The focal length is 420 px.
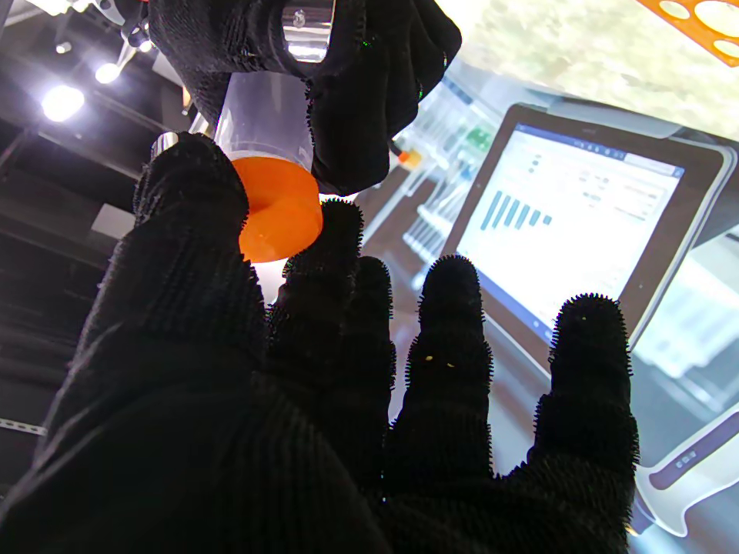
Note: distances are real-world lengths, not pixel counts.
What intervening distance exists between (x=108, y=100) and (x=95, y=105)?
0.463 feet

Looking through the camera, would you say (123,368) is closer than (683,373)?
Yes

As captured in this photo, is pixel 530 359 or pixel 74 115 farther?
pixel 74 115

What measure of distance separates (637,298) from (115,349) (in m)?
0.680

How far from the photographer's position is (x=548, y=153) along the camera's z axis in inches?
31.40

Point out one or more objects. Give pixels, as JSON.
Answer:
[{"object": "orange cap", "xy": [277, 208]}, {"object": "test tube", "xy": [265, 115]}]

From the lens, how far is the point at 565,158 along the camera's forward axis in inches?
30.36

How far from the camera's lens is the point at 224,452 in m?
0.053

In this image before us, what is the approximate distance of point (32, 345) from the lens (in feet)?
8.011

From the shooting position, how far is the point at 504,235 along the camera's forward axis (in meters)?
0.792

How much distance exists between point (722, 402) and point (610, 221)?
0.931 ft

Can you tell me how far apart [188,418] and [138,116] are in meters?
4.760

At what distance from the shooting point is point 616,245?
0.656 meters

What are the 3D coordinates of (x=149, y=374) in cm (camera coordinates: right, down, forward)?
(-3.3, 1.5, 6.0)

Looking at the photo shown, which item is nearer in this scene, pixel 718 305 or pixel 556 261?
pixel 718 305

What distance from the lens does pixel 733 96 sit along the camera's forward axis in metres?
0.405

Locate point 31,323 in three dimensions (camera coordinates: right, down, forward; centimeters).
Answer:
(-224.2, 31.0, 257.7)

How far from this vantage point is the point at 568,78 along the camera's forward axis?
24.08 inches
